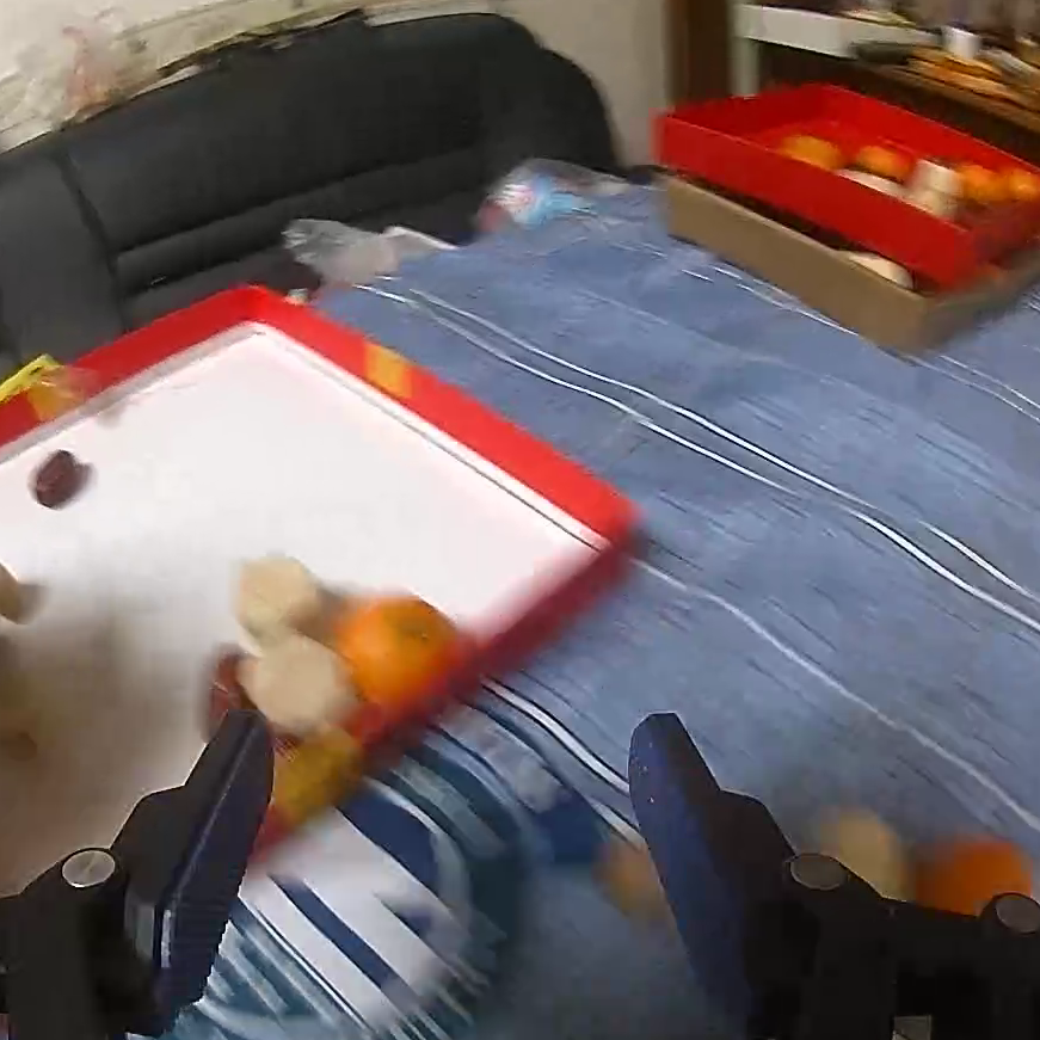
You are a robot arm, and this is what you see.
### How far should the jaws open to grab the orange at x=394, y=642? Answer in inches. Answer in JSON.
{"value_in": 1.2}

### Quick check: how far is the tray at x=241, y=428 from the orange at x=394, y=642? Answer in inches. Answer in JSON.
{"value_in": 6.6}

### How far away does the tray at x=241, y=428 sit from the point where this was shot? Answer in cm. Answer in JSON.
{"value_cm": 32.3}

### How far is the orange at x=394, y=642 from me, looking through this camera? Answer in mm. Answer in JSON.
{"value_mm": 201}

